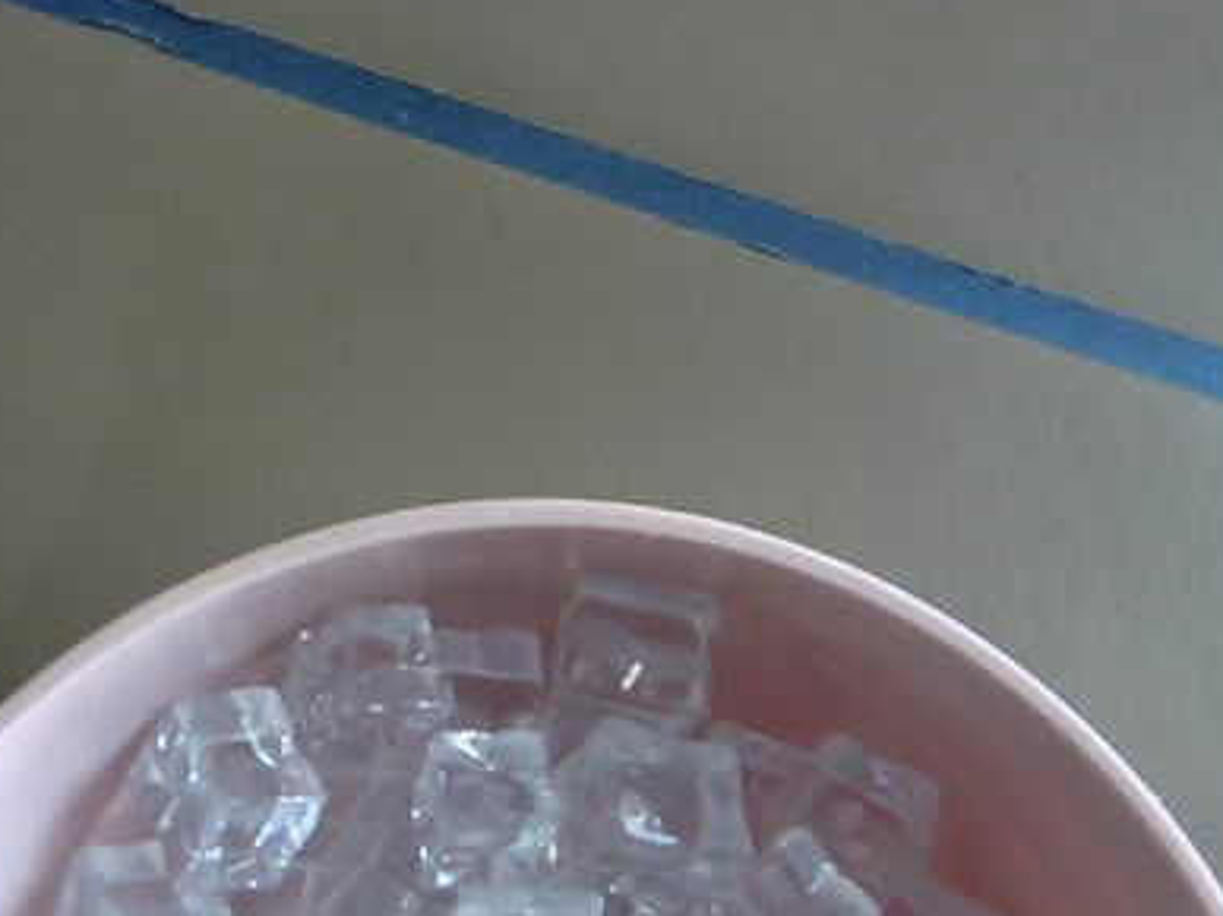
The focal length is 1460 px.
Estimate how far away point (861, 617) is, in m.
0.193
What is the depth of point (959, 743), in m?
0.212
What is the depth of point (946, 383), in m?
0.289
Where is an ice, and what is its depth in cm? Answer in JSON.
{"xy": [222, 775], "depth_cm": 22.5}
